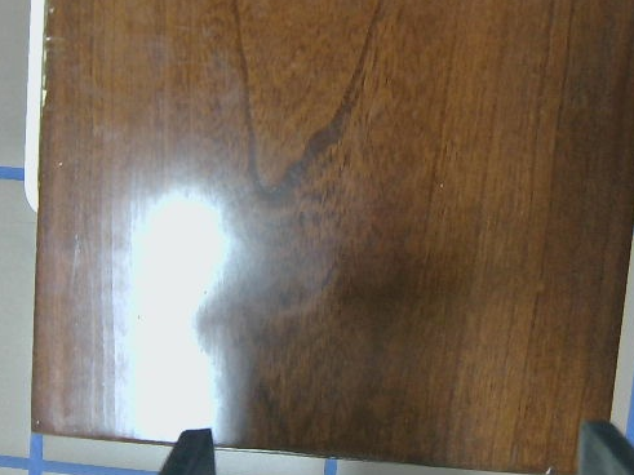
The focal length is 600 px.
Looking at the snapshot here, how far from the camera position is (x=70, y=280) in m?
0.27

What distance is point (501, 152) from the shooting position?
0.840 ft

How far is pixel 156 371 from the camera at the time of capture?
274mm

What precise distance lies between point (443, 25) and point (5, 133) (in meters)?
0.38

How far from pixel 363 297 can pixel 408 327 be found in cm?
2.4

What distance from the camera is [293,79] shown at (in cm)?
25.7

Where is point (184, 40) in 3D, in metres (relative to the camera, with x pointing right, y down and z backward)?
(-0.057, -0.084, -0.257)

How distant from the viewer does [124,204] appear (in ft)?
0.87

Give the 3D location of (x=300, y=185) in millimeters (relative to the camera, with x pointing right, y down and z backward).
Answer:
(-7, -23, -262)

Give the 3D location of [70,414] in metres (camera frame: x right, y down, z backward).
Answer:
(-0.111, 0.080, -0.277)

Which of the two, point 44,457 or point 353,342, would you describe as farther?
point 44,457

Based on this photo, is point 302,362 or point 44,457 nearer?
point 302,362

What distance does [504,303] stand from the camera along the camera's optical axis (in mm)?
263

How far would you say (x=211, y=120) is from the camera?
26.1 cm

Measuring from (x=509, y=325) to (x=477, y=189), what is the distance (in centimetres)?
6.3

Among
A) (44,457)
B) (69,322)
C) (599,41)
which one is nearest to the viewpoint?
(599,41)

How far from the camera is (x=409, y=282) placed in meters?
0.26

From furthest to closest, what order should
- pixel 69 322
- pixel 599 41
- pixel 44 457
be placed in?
pixel 44 457
pixel 69 322
pixel 599 41

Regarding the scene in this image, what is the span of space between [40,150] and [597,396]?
26.9 cm

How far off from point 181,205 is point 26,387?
0.33m

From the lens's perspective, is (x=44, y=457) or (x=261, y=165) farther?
(x=44, y=457)

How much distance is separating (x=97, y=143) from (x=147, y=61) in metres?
0.04

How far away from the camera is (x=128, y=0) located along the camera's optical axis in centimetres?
25.6
